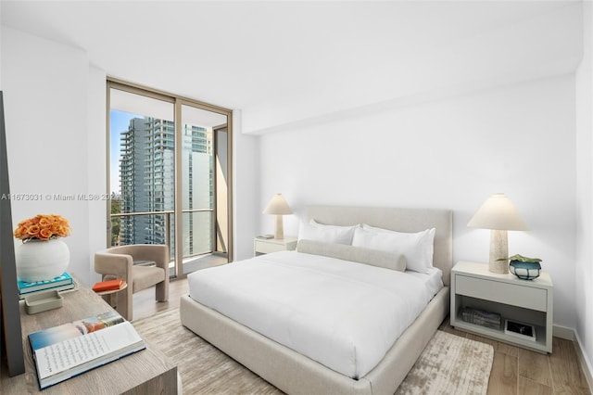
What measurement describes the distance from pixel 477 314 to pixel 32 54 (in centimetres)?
475

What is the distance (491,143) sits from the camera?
2787mm

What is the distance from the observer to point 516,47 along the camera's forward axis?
2.39 metres

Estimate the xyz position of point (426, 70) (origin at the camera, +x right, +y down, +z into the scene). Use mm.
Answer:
(1303, -1266, 2846)

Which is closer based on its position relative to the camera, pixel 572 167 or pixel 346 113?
pixel 572 167

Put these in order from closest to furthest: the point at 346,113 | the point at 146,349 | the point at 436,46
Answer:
1. the point at 146,349
2. the point at 436,46
3. the point at 346,113

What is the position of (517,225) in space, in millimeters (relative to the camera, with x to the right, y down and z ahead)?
(1833, 234, 2357)

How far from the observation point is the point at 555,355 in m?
2.21

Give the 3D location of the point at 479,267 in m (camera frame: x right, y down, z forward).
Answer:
(1.72, 0.66, 2.67)

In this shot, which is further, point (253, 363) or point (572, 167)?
point (572, 167)

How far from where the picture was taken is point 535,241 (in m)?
2.59

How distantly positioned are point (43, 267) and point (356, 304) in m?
1.87

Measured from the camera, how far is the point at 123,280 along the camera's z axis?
2.76m

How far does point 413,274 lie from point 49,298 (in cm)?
266

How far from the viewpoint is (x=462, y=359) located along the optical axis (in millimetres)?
2150

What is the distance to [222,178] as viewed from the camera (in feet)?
16.0

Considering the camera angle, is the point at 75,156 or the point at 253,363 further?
the point at 75,156

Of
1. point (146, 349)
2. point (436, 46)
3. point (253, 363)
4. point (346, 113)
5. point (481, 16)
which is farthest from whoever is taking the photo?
point (346, 113)

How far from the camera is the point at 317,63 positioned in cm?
314

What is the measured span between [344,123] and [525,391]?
10.4 feet

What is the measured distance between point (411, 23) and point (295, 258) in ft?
8.15

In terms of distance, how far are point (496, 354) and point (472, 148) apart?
187cm

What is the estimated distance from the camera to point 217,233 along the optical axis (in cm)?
489
